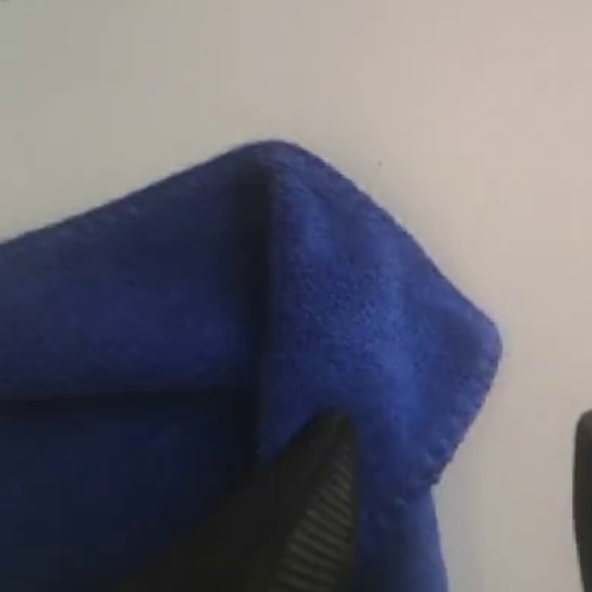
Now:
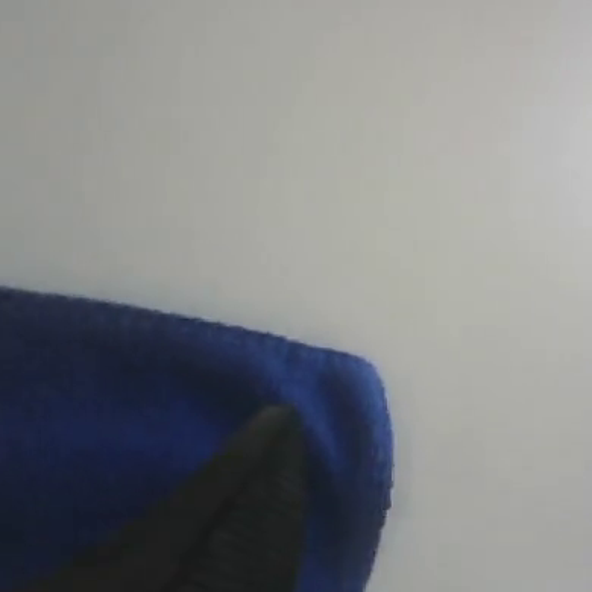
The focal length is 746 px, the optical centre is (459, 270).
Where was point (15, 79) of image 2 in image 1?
out of view
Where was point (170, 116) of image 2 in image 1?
out of view
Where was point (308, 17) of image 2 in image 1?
out of view
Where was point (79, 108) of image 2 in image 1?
out of view
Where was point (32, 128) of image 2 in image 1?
out of view
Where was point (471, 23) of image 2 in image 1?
out of view
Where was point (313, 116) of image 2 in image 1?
out of view
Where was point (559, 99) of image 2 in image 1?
out of view
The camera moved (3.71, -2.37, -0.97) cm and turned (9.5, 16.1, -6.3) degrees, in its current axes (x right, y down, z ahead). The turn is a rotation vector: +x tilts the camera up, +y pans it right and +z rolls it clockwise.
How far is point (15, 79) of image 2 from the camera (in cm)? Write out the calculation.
Same point in image 1: out of view, so can't triangulate
Depth ≈ 17.4 cm
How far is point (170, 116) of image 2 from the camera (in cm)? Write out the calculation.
Same point in image 1: out of view, so can't triangulate
Depth ≈ 18.4 cm
